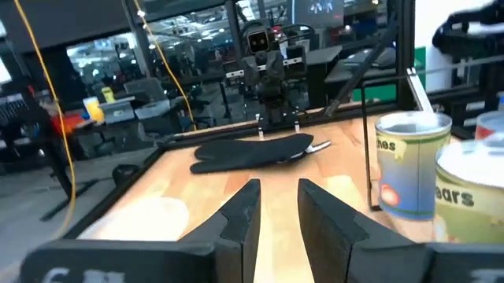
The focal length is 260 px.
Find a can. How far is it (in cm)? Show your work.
Location: (412, 130)
Endpoints: (403, 217), (414, 112)
Apparent size = sqrt((414 - 403)**2 + (217 - 112)**2) = 106 px
Real size ~ 11.3 cm
Depth = focal length * real size / apparent size = 260 * 11.3 / 106 = 27.7 cm
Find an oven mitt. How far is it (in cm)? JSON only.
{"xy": [224, 156], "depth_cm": 63.4}
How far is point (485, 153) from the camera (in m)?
0.180
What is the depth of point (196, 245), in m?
0.035
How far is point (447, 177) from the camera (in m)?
0.174
